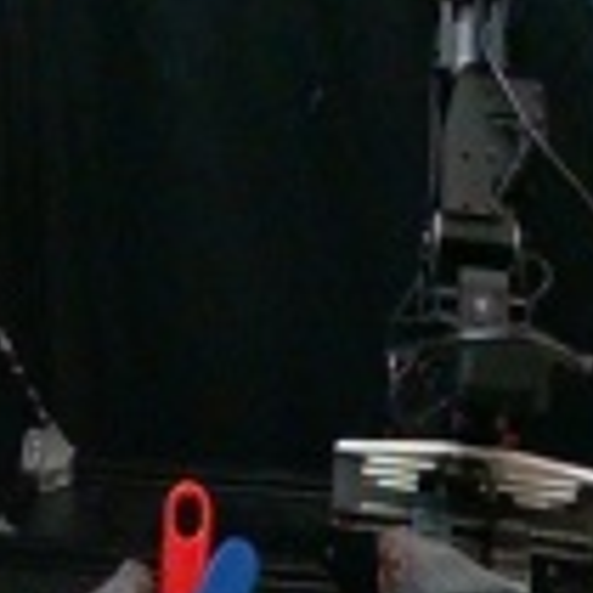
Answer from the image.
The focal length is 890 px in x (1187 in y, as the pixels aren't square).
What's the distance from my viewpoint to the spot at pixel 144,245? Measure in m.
0.957 metres.
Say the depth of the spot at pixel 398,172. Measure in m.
0.924 metres.
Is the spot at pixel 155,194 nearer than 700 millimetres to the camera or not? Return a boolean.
False
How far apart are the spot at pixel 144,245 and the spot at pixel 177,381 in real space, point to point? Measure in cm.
11.6 centimetres.
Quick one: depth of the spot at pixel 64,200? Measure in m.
0.944 metres.
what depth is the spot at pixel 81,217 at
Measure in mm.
952 millimetres.
